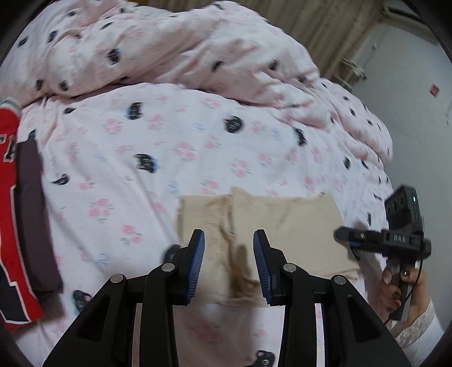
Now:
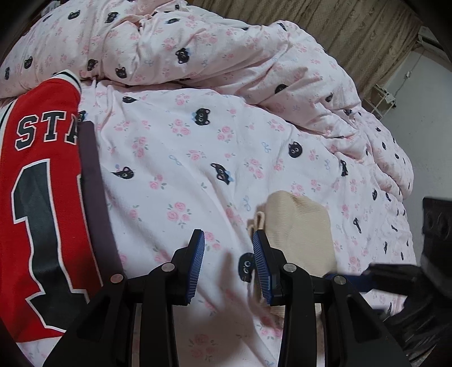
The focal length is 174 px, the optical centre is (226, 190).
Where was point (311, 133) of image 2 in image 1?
[259, 106]
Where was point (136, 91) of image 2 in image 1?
[80, 100]
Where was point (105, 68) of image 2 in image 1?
[51, 85]
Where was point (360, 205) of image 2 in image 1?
[328, 176]
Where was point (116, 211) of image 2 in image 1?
[52, 215]
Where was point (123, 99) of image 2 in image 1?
[64, 111]
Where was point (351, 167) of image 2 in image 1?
[310, 135]
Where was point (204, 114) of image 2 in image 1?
[136, 107]
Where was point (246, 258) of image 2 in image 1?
[172, 251]
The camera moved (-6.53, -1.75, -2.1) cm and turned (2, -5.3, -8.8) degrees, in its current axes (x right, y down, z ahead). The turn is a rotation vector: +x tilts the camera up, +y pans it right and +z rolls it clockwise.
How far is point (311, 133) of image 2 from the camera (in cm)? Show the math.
Same point in image 1: (259, 106)
Lens distortion: too large to triangulate
Depth by eye ≈ 33.0 cm
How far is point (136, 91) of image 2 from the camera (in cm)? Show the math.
Same point in image 1: (80, 100)
Lens distortion: too large to triangulate
Depth by eye ≈ 26.8 cm
